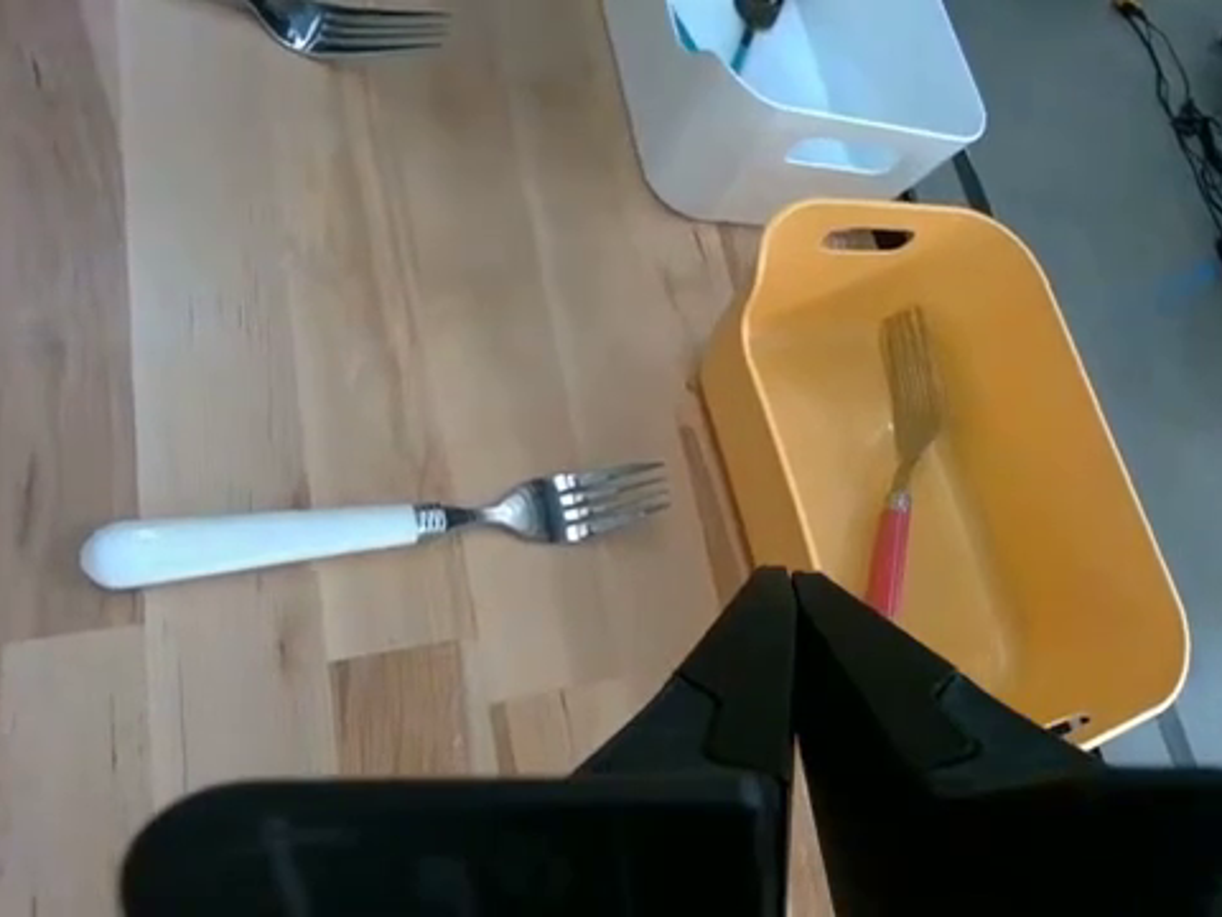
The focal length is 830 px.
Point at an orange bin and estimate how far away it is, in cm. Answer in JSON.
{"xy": [1042, 602], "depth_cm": 35.4}
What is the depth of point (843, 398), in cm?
37.0
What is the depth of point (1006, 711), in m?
0.068
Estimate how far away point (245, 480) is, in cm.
24.7
